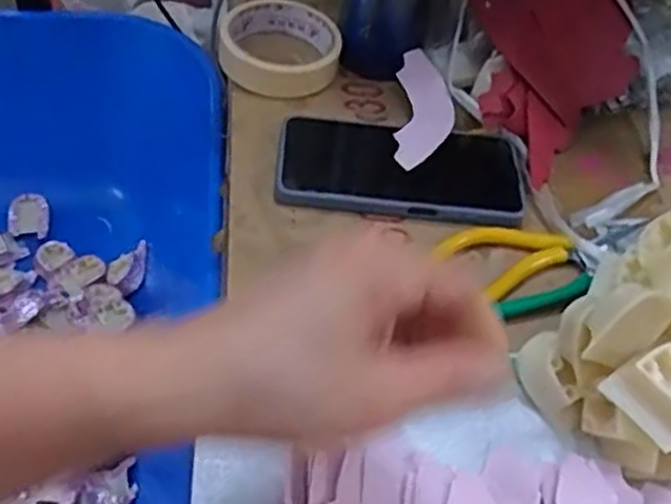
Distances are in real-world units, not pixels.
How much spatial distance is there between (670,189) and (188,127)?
0.432 meters

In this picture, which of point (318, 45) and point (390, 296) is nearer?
point (390, 296)

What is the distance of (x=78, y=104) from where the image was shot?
732 mm

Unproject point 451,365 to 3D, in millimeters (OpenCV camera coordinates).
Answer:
(41, 40, 275)

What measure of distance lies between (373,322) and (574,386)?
0.620 feet

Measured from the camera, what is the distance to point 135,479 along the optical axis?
55.7cm

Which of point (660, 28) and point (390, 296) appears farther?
point (660, 28)

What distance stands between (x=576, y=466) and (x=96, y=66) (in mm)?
557

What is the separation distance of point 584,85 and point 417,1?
13.4cm

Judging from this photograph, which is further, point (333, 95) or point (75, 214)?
point (75, 214)

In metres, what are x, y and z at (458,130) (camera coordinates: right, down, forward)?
(0.087, -0.087, 0.551)

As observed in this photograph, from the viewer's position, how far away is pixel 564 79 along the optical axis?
562mm

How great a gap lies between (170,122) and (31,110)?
0.139 m

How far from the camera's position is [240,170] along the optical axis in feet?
1.688

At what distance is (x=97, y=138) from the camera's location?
752 mm

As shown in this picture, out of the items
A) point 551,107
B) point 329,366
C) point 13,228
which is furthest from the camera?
point 13,228

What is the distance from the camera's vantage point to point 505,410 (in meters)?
0.423

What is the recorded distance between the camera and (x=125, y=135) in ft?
2.459

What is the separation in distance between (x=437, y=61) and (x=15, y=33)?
0.414 metres

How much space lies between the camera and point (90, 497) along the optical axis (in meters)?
0.535

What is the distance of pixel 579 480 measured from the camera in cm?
38.4

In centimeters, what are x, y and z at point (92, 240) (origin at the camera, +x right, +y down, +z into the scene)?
(-25.2, -1.1, 77.6)

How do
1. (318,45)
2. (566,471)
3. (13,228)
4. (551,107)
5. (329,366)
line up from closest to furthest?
(329,366)
(566,471)
(551,107)
(318,45)
(13,228)
